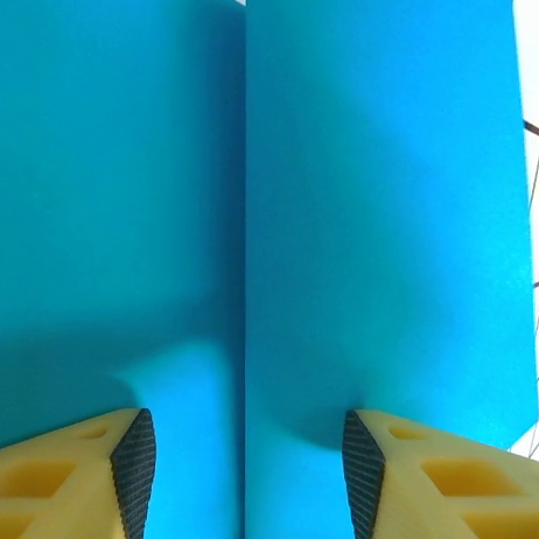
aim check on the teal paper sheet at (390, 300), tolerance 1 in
no
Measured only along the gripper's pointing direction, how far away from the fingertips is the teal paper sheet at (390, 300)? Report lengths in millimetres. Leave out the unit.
22
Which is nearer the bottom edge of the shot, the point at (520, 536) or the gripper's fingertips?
the point at (520, 536)
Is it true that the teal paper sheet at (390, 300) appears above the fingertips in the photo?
yes
